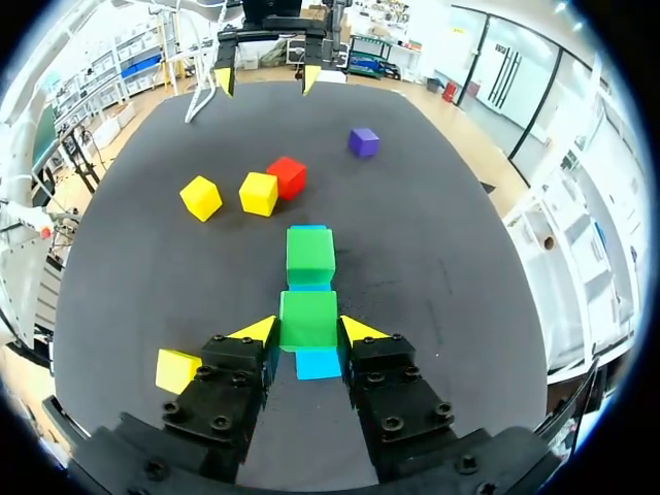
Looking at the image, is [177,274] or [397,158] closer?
[177,274]

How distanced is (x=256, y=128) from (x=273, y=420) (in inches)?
14.61

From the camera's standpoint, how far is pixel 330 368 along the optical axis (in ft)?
0.404

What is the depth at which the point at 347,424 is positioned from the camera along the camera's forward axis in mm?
123

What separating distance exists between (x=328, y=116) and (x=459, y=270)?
324mm

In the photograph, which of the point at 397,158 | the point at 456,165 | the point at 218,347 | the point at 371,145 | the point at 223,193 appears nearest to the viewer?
the point at 218,347

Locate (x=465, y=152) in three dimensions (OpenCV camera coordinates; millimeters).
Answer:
(1751, -1029, 1960)

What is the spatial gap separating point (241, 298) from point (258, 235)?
0.063m

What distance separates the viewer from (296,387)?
0.138 m

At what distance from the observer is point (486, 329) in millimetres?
169

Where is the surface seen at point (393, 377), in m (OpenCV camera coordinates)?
(0.027, 0.048, 0.061)

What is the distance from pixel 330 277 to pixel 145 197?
0.843 feet

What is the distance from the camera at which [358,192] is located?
0.814ft

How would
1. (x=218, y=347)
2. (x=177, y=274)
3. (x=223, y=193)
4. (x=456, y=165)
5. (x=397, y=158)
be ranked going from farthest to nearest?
(x=456, y=165), (x=397, y=158), (x=223, y=193), (x=177, y=274), (x=218, y=347)

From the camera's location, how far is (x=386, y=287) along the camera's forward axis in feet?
0.622

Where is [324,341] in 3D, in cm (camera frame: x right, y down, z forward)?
(0.4, 5.0, 9.8)

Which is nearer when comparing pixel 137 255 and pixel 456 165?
pixel 137 255

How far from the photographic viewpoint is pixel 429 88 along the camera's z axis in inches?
126.49

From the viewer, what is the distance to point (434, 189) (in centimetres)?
27.1

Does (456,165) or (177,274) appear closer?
(177,274)

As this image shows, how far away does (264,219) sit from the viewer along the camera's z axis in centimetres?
21.6

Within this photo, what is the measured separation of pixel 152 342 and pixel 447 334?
10.74 inches

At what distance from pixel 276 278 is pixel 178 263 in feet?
0.325
